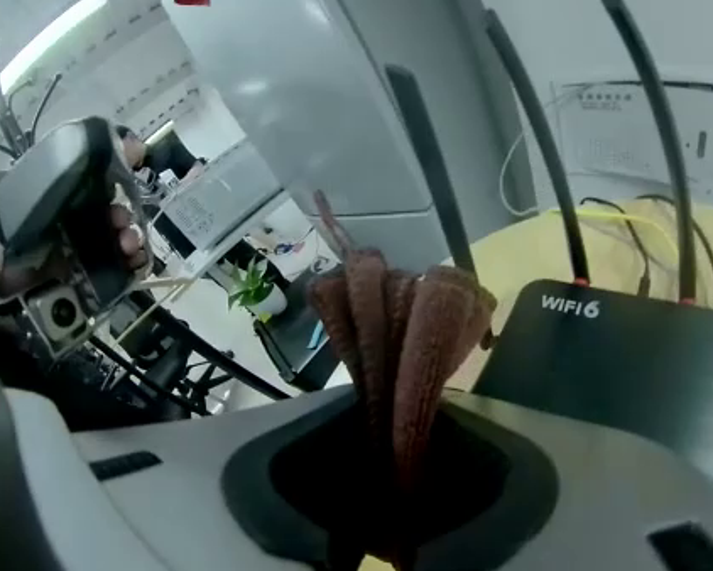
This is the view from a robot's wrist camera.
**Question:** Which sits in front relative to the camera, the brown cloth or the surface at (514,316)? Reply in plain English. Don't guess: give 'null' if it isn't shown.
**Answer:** Going with the brown cloth.

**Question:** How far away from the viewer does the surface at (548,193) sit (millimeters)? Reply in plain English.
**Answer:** 513 mm.

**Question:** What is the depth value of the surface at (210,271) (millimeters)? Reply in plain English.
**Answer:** Roughly 1053 mm.

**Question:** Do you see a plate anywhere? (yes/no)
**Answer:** No.

